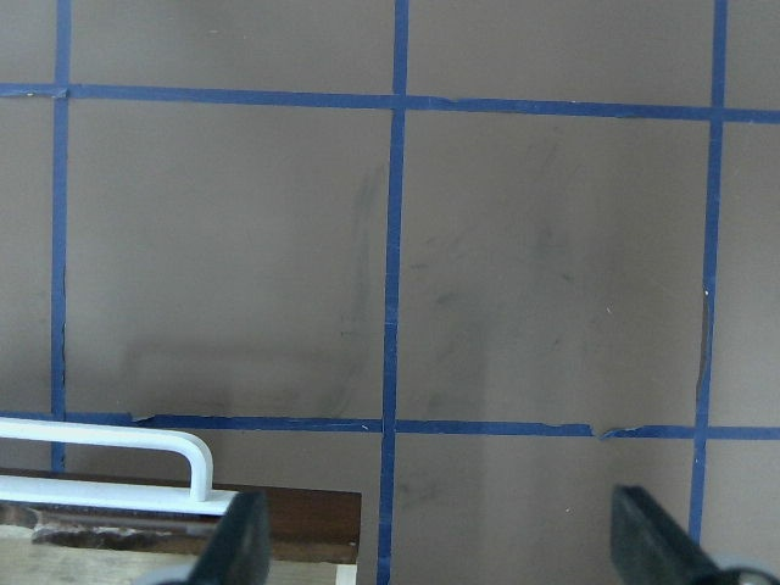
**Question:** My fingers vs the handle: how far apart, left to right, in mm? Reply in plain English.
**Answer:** Just about 177 millimetres to the left.

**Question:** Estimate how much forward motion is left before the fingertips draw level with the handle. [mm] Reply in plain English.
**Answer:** Approximately 108 millimetres.

